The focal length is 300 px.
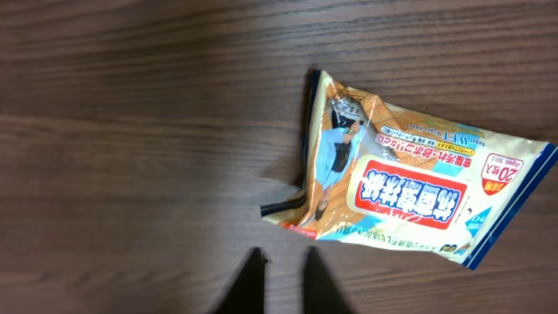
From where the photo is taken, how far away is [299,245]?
0.30 metres

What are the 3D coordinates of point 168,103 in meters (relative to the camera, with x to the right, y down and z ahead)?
(-0.084, -0.040, 0.226)

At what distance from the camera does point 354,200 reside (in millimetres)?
237

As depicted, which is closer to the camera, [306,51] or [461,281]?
[306,51]

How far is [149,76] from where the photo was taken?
21.7 centimetres

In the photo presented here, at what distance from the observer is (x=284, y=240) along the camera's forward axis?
0.960 ft

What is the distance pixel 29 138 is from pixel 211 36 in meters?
0.17

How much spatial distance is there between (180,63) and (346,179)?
151 millimetres

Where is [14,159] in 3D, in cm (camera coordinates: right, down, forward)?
(-21.3, 0.2, 23.8)

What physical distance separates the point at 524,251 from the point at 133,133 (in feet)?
1.35

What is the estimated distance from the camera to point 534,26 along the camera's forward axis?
218mm

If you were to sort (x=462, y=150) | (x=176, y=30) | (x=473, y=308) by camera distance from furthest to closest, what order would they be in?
(x=473, y=308) → (x=462, y=150) → (x=176, y=30)

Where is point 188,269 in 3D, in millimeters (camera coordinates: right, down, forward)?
(-92, 114, 302)

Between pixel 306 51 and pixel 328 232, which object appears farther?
pixel 328 232

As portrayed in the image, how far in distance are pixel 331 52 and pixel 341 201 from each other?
0.371 feet

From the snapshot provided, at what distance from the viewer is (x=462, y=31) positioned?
0.22 metres

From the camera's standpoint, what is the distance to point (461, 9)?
0.687 ft

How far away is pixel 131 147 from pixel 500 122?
0.31 metres

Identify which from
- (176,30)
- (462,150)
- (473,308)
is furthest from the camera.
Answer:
(473,308)

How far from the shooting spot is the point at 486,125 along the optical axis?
25.2 cm

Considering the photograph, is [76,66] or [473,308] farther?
[473,308]

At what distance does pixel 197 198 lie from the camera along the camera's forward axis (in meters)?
0.27

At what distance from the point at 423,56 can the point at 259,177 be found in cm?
16.0
